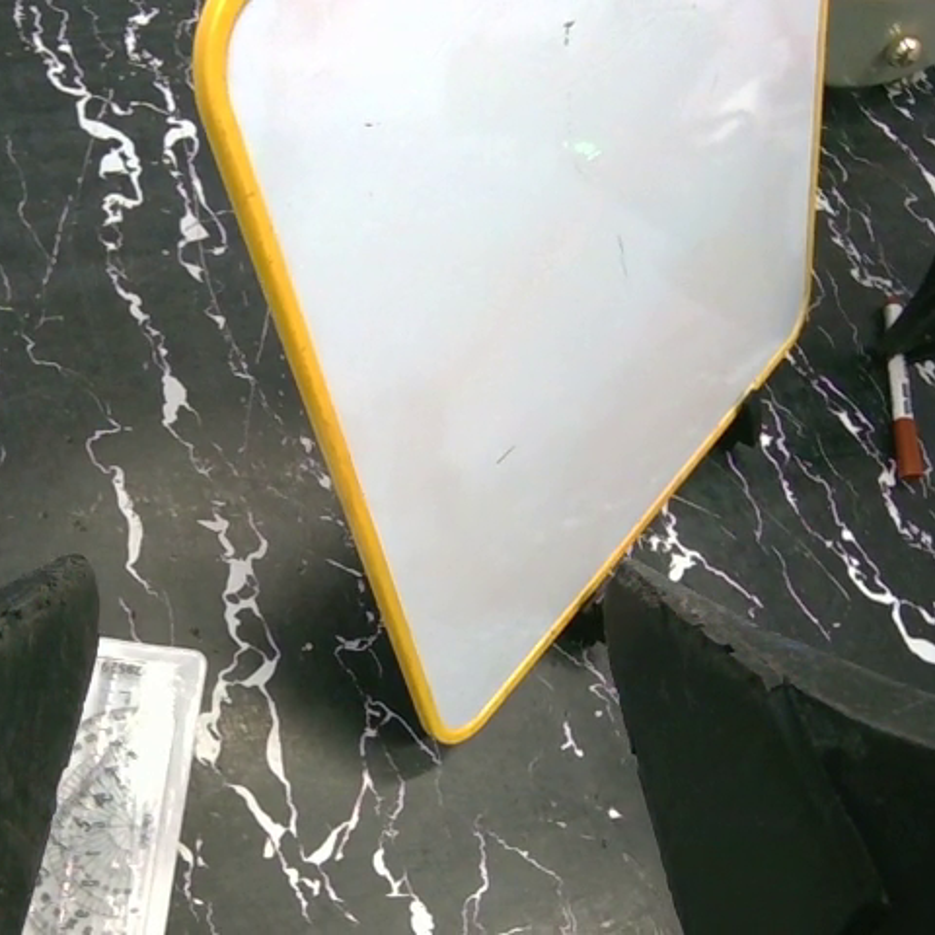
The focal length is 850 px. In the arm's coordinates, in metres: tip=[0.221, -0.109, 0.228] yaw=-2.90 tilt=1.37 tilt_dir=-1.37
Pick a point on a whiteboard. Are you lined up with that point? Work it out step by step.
Whiteboard: at (519, 166)
Going straight down, the gripper lands at: (232, 767)
Offset right in the picture ≈ 0.059 m
Offset up in the picture ≈ 0.152 m
Picture right, in the arm's axes = (cos(yaw), sin(yaw)) = (cos(-2.90), sin(-2.90)) = (-0.971, -0.239)
Picture up, in the arm's axes = (-sin(yaw), cos(yaw)) = (0.239, -0.971)
Move = offset right · picture right + offset up · picture up = 0.059 · (-0.971, -0.239) + 0.152 · (0.239, -0.971) = (-0.021, -0.162) m
Goal = tip + move = (0.221, -0.109) + (-0.021, -0.162) = (0.200, -0.271) m
Distance to move = √((-0.021)² + (-0.162)²) = 0.163 m
Lined up (within 0.02 m)? 0.163 ≥ 0.02, so no
